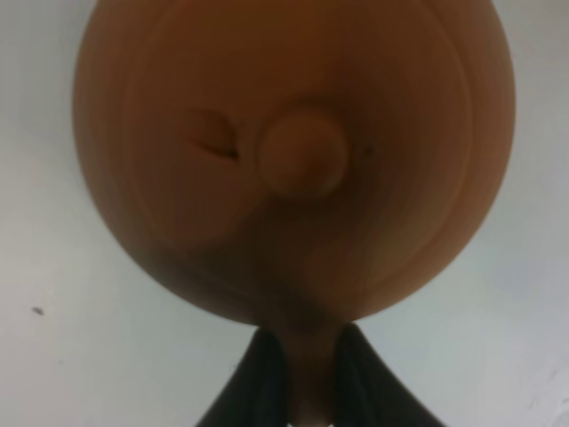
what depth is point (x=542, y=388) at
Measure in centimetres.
Point (x=542, y=388) sits about 21 cm away.

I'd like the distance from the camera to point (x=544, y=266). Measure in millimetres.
Maybe 193 mm.

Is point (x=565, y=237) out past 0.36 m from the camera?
No

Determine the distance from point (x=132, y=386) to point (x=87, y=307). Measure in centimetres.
I get 3 cm.

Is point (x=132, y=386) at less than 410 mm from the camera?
Yes

